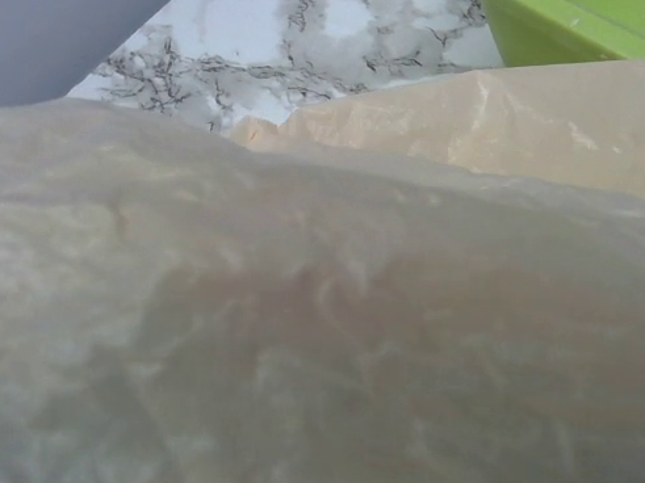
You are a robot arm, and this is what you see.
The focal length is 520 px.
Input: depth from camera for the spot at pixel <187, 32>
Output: About 37.0 cm
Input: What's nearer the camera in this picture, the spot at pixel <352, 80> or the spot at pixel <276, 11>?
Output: The spot at pixel <352, 80>
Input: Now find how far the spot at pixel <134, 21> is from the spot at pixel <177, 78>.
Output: About 14.8 cm
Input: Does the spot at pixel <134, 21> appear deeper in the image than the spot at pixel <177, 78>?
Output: Yes
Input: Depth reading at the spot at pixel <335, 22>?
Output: About 32.2 cm
